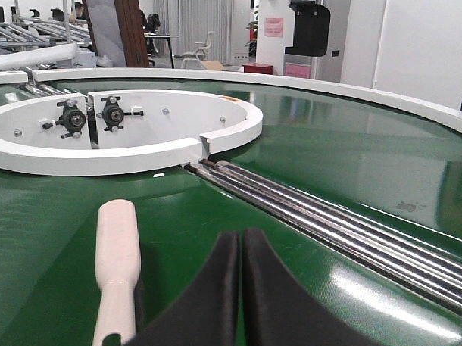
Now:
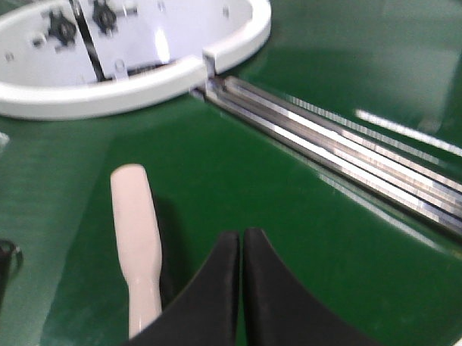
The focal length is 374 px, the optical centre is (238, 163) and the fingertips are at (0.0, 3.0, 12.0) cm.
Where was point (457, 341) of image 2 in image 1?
out of view
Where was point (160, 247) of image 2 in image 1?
[139, 265]
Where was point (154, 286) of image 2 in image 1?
[129, 288]
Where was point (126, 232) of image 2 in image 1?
[108, 245]
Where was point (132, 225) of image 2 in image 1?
[115, 242]
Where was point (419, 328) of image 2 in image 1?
out of view
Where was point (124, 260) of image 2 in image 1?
[101, 267]
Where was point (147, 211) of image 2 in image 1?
[131, 232]
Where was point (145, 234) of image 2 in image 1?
[126, 248]
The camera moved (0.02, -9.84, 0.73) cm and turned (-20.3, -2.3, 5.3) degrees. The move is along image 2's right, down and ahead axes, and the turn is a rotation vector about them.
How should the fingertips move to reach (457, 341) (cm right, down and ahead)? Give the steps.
In image 1: out of view, so can't triangulate
Depth ~ 28.6 cm
Right of the camera ~ 16.6 cm
Down from the camera ~ 13.5 cm
From the fingertips = (right, down, depth) - fingertips = (16.6, 13.5, 28.6) - (0.0, 3.0, 12.0) = (16.6, 10.5, 16.6) cm
Is that point where the fingertips would close? no
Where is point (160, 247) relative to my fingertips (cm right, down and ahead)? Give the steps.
In image 1: (139, 265)
Lens distortion: small
With the camera's turn undone = (139, 265) rotated by (20.3, 2.3, -5.3) degrees = (162, 137)
Parallax in y = 137 - 247 = -110 px
Pixels from centre = 137 - 163 = -26 px
Depth = (focal length * move down - pixels from centre * move ahead) / parallax = (374 * (-9.84) - (-26) * 0.73) / (-110) = (-3680.16 - (-18.98)) / (-110) = -3661.18 / (-110) = 33.3 cm
Right of the camera = (x - centre x) * depth / focal length = (160 - 238) * 33.3 / 374 = -6.9 cm
Down from the camera = (y - centre y) * depth / focal length = (247 - 163) * 33.3 / 374 = 7.5 cm
From the fingertips = (right, down, depth) - fingertips = (-6.9, 7.5, 33.3) - (0.0, 3.0, 12.0) = (-6.9, 4.5, 21.3) cm
Is that point where the fingertips would close? no
